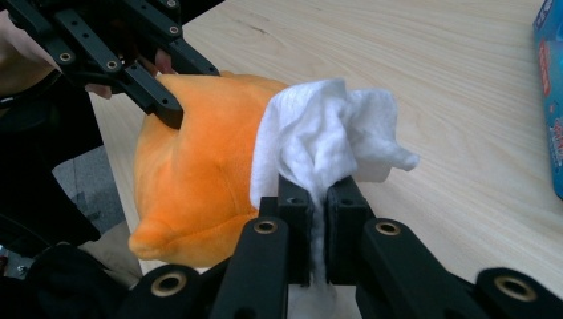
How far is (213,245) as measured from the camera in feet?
0.397

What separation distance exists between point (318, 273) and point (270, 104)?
5.7cm

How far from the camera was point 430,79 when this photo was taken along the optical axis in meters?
0.262

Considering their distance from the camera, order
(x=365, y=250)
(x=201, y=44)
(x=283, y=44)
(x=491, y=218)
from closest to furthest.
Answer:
(x=365, y=250) → (x=491, y=218) → (x=283, y=44) → (x=201, y=44)

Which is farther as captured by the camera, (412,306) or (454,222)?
(454,222)

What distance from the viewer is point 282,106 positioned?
0.098 meters

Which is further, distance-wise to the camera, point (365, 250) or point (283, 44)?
point (283, 44)

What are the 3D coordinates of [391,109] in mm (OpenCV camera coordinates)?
(39, -18, 103)

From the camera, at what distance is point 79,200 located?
1351 mm

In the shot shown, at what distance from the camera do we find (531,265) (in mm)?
153

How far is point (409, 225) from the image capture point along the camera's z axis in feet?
0.607

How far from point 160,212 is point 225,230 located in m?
0.027

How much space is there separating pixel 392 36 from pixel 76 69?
30.1cm

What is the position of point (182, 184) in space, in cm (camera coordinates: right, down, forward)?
(-4.5, 1.1, 13.2)

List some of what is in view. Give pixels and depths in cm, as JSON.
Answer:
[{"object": "crumpled white wipe", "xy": [325, 142], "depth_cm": 8.9}]

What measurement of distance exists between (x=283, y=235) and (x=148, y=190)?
0.097 meters

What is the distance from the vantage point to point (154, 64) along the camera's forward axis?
20.9 cm

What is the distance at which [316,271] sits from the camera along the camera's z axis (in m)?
0.082
